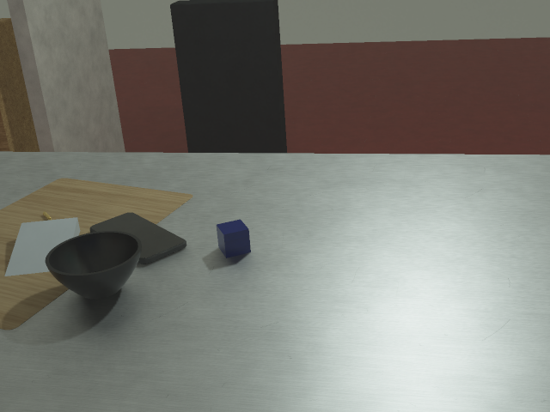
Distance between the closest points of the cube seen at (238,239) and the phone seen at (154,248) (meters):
0.04 metres
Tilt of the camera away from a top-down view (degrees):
66°
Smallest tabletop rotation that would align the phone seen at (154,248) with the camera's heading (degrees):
40°
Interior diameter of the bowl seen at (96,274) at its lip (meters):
0.10 metres
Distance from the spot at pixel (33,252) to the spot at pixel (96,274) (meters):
0.19 metres
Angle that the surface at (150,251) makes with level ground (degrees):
2°
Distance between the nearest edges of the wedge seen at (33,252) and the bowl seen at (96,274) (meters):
0.04 metres
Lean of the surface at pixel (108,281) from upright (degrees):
28°
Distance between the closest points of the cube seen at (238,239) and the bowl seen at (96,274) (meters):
0.10 metres
